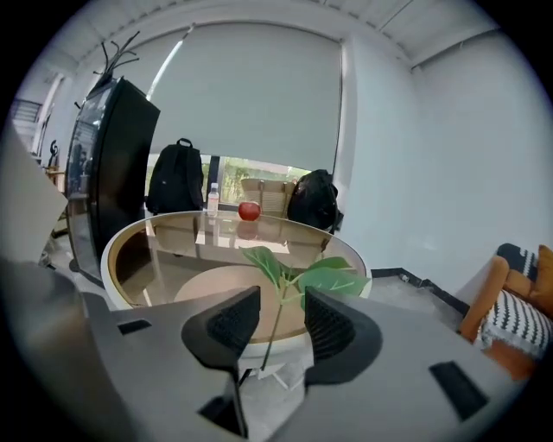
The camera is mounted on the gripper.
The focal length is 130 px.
<question>Give me the range from the camera to the backpack near [175, 186]. I need it in centimetres. Round it. Spell it out.</question>
<answer>sixty-six centimetres</answer>
<question>What is the distance between the camera and the basket near [264, 194], in centimetres? Round it. Spell it out.</question>
<answer>seventy-seven centimetres</answer>
<question>Let me know the depth of point [390, 150]. I need it in centimetres. Round it. Spell it out.</question>
<answer>seventy-six centimetres</answer>
<question>Please report the distance between the lens and the bottle near [212, 199]. I need it in centimetres. Round it. Spell it out.</question>
<answer>seventy-eight centimetres</answer>
<question>Tell me how far into the scene point [165, 186] sits, measured from the camera. I need it in centimetres. Round it. Spell it out.</question>
<answer>sixty-one centimetres</answer>
<question>How much distance separates the camera from point [379, 214], in centimetres? Round it. Spell it out.</question>
<answer>eighty-six centimetres</answer>
<question>So how far away from us is point [212, 132] in this picture, in centimetres? Round it. Spell it out.</question>
<answer>seventy-eight centimetres</answer>
<question>From where this photo was taken, how far away is point [313, 114], in centimetres? Round it. Spell it out.</question>
<answer>eighty-five centimetres</answer>
